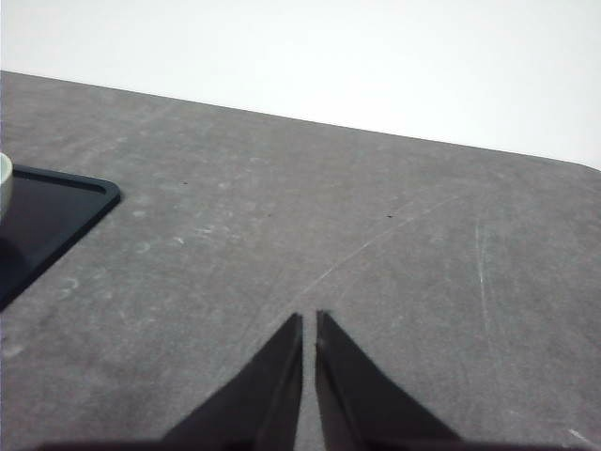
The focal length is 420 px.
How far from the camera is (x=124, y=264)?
333 millimetres

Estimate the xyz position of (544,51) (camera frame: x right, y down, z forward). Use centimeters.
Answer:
(34.5, -25.4, 62.5)

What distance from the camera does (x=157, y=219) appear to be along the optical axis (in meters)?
0.394

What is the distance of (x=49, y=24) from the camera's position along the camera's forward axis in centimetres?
66.8

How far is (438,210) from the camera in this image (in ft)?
1.614

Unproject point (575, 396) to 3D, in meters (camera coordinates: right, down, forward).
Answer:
(0.177, 0.114, 0.282)

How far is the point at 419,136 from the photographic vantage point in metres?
0.705

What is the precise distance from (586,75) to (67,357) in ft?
2.432

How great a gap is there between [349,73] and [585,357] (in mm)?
505

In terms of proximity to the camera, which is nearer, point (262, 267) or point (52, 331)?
point (52, 331)

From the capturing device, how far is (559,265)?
423 millimetres

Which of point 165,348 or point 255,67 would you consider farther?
point 255,67

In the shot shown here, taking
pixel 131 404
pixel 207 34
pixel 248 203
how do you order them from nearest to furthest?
pixel 131 404 → pixel 248 203 → pixel 207 34

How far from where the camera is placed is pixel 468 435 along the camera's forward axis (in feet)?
0.810

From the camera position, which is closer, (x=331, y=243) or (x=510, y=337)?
(x=510, y=337)

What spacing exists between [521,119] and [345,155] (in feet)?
0.998

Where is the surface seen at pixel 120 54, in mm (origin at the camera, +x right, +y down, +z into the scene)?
(-300, -272, 681)

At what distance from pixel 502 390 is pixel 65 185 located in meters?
0.416

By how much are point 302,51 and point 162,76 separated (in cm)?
23.3

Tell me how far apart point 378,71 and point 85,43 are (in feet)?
1.529

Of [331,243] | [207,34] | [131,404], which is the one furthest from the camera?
[207,34]

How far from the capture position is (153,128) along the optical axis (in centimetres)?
58.7

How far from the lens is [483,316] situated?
1.117 feet
